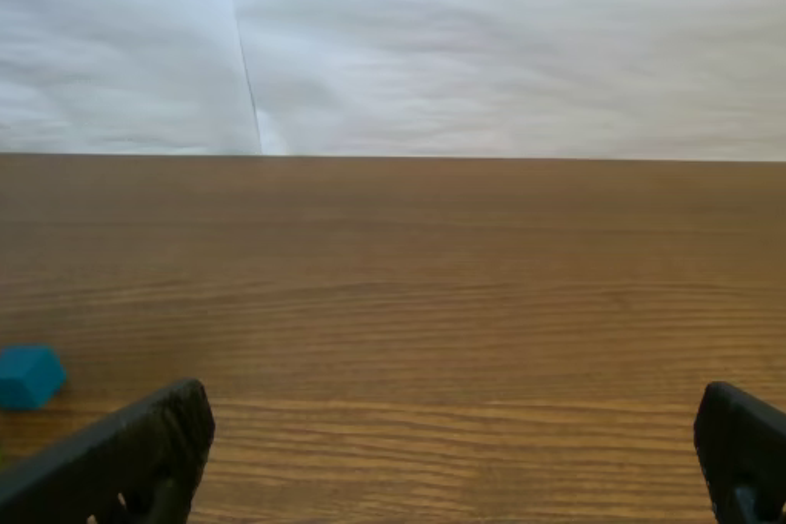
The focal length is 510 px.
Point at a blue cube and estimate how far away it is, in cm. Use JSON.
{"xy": [20, 378], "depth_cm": 29.3}
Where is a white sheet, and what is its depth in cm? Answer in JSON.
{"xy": [103, 71], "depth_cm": 58.1}
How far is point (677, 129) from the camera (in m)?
0.62
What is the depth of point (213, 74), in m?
0.58
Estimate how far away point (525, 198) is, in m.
0.55
